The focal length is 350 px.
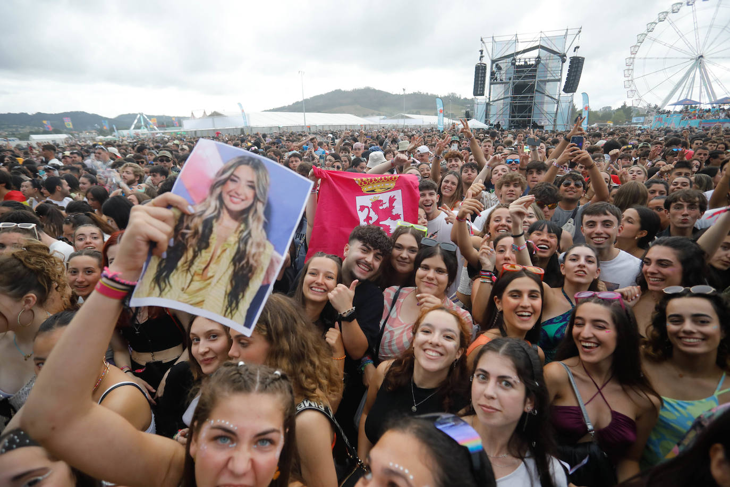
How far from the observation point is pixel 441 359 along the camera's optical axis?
7.47ft

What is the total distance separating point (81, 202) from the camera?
18.5ft

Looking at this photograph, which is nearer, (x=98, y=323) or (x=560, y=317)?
(x=98, y=323)

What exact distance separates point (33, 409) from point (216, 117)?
55.1m

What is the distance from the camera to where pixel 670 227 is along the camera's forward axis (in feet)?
14.1

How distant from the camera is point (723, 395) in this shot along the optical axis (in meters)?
2.15

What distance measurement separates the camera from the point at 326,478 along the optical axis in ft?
5.90

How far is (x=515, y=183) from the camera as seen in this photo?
5199 mm

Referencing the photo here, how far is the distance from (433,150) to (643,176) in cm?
1065

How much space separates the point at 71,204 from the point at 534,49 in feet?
129

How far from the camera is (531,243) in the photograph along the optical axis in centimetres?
373

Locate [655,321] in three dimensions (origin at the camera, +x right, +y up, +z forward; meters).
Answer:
(2.06, -0.56, 2.48)

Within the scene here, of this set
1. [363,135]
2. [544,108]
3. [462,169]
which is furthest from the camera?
[544,108]

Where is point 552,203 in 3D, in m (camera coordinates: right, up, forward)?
(2.69, 0.57, 5.03)

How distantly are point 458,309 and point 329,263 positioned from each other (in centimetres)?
116

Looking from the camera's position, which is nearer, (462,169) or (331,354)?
(331,354)

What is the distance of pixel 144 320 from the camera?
292cm

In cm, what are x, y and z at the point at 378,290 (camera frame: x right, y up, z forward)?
(12, -43, 321)

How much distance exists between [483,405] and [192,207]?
5.68 feet

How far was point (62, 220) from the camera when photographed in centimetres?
517

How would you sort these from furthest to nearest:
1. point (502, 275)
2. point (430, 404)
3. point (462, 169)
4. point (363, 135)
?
point (363, 135) > point (462, 169) > point (502, 275) > point (430, 404)

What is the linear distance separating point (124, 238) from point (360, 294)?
2.15 meters

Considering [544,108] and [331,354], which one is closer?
[331,354]
